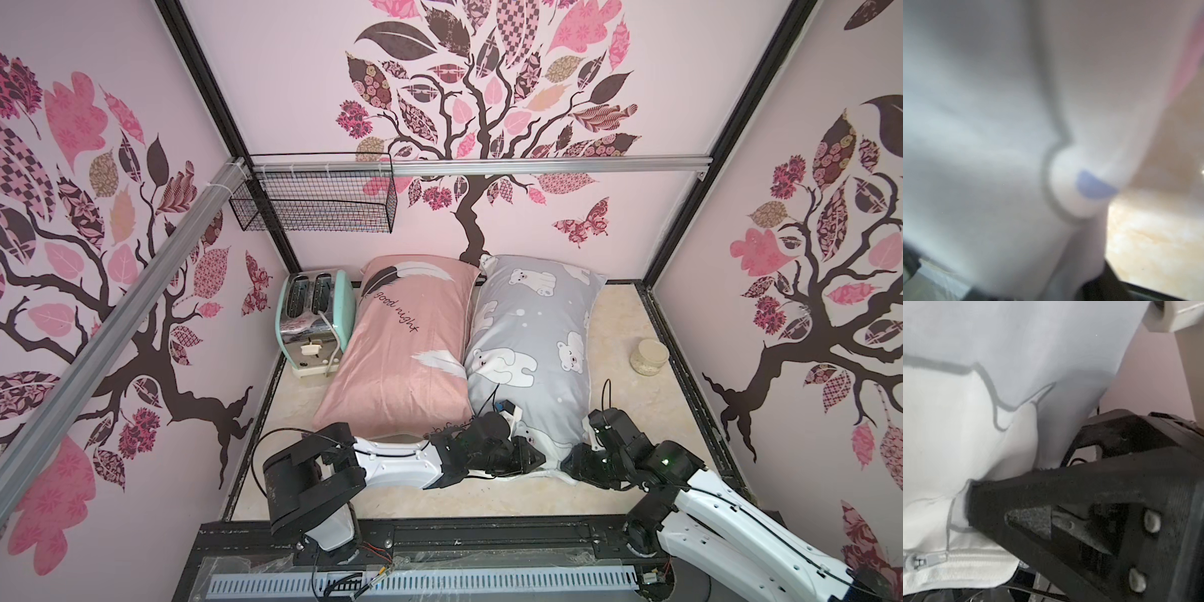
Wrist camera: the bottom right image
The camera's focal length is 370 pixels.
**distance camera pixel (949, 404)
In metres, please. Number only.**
0.083

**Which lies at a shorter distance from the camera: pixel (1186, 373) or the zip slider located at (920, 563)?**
zip slider located at (920, 563)

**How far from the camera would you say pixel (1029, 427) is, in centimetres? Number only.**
13.3

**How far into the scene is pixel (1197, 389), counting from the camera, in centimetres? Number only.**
17.0

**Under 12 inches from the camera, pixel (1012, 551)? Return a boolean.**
true

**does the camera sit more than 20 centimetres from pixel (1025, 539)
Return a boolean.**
false

